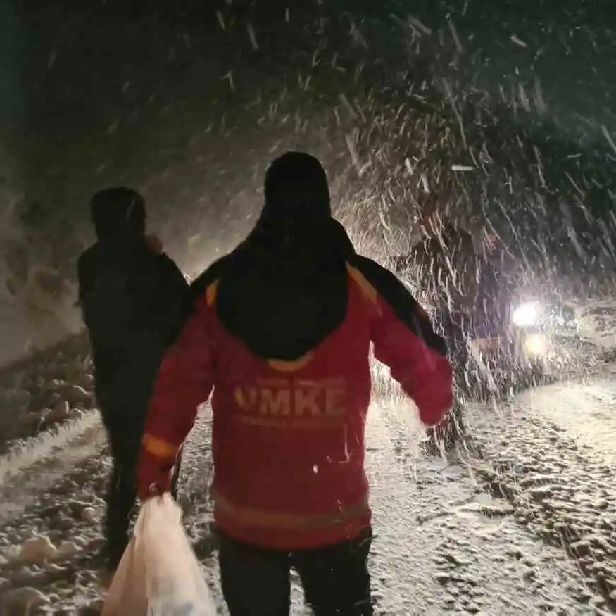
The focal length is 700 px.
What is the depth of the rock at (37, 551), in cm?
385.9
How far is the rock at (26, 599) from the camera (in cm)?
331.6
